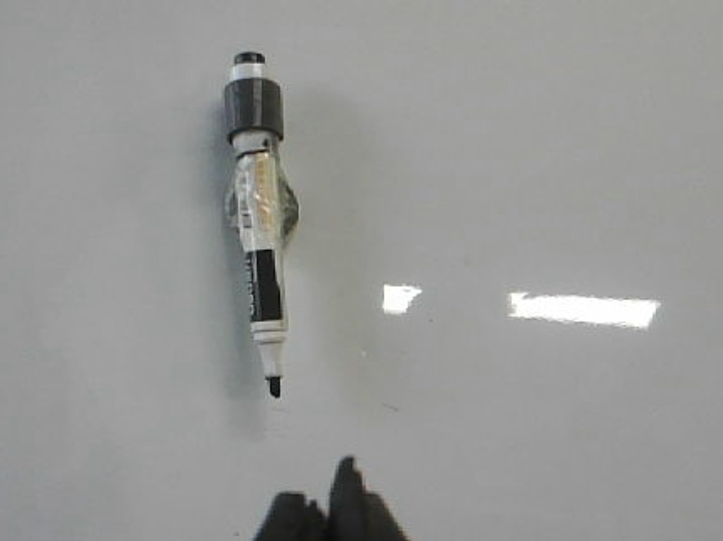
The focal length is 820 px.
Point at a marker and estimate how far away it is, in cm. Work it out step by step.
Position in the image: (259, 218)
Endpoints: (239, 54), (283, 341)
Apparent span = √((283 − 239)² + (341 − 54)²) = 290 px
Physical span ≈ 11.5 cm
Depth = focal length × physical span ÷ apparent span = 820 × 11.5 ÷ 290 = 32.5 cm
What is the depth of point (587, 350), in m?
0.356
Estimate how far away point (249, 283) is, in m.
0.327
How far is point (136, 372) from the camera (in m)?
0.353
